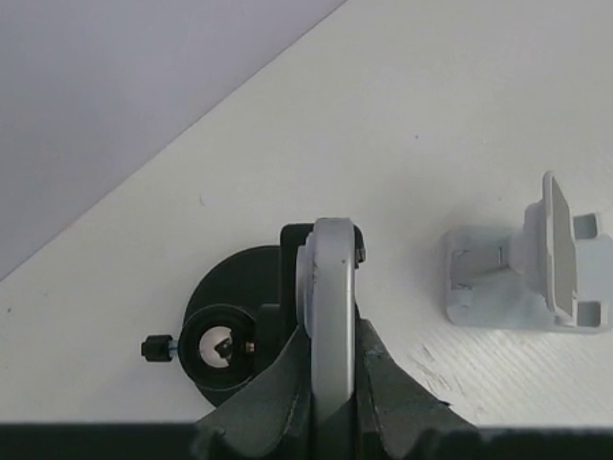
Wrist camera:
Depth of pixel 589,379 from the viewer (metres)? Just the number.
0.323

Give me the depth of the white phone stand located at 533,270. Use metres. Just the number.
0.244

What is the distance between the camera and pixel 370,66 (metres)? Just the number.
0.387

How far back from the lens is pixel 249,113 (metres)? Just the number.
0.385

